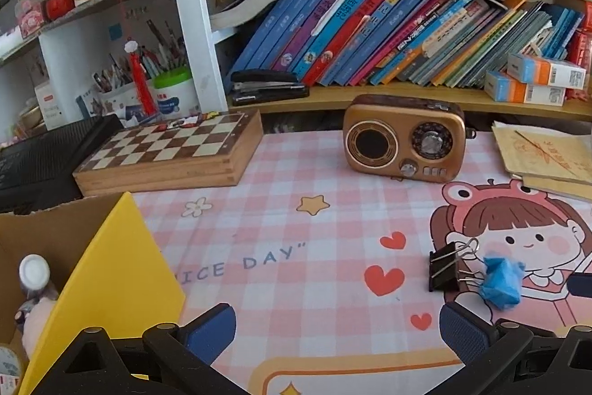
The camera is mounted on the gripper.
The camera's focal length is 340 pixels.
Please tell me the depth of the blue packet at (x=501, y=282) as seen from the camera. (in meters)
Depth: 0.238 m.
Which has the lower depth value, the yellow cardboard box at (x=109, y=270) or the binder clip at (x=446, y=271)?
That's the yellow cardboard box.
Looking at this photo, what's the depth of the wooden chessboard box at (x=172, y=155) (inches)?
The wooden chessboard box at (x=172, y=155) sits about 15.2 in away.
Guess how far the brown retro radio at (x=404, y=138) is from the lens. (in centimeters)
35.2 cm, roughly.
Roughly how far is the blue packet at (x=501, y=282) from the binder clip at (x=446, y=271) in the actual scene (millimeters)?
I'd say 49 mm.
